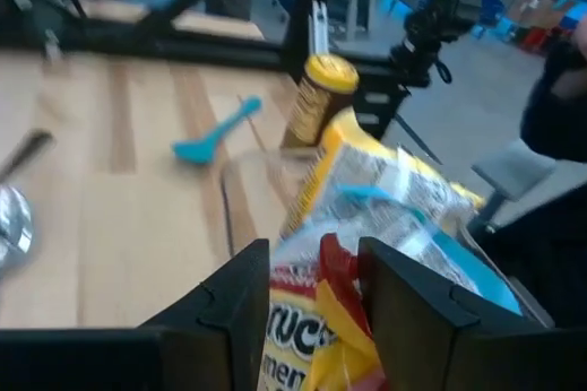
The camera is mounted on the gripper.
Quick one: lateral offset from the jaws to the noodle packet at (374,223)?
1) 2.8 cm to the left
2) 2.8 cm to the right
2
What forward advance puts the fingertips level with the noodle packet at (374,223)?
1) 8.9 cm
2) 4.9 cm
2
